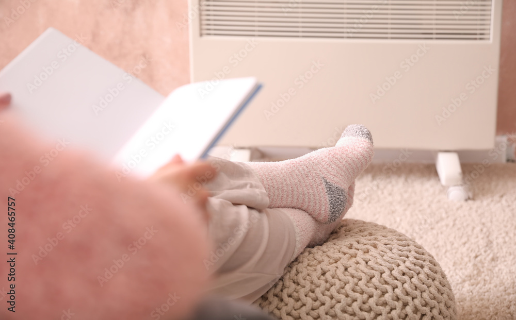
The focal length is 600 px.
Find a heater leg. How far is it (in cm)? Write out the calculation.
Location: (451, 175)
Edges: (443, 152), (460, 200)
Size in pixels = sqrt((460 - 443)^2 + (200 - 152)^2) = 51 px
Physical size: about 12.0 cm
Distance = focal length * physical size / size in pixels = 600 * 12.0 / 51 = 141.2 cm
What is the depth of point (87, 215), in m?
0.487
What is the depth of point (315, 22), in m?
1.482
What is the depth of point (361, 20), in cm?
146.3
